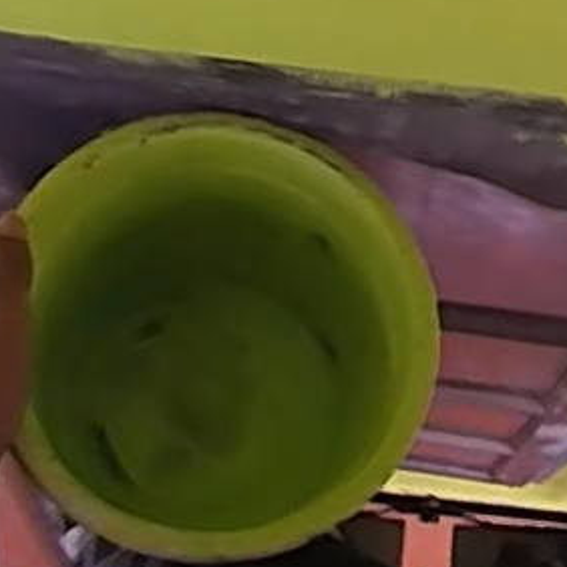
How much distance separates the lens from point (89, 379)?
0.772 meters

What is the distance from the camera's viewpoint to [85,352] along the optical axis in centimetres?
77.8

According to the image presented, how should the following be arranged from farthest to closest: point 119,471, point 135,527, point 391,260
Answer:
point 119,471 → point 391,260 → point 135,527

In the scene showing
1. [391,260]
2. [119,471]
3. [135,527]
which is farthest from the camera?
[119,471]

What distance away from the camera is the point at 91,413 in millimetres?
765

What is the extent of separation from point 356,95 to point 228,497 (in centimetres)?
27.6

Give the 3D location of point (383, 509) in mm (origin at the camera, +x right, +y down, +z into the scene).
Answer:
(71, 161, 852)

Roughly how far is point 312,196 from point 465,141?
0.293 ft

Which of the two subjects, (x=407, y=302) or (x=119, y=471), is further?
(x=119, y=471)

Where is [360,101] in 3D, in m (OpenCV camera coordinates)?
(0.041, -0.096, 0.623)

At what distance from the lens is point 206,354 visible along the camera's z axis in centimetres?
77.6

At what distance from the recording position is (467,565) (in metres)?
0.833

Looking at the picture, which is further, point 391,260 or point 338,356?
point 338,356

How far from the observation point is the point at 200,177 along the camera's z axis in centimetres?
65.3

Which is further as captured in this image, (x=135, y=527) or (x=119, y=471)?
(x=119, y=471)

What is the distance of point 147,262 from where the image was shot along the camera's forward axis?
0.792 m

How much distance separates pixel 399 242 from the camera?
628 mm

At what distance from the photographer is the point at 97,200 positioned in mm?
640

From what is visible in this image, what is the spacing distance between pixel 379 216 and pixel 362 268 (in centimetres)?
3.1

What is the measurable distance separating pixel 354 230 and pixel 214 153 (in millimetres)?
87

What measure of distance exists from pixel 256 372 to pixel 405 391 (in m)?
0.183

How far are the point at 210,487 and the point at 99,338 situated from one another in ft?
0.399

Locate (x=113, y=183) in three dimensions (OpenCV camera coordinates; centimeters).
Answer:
(-9.0, -5.3, 63.6)
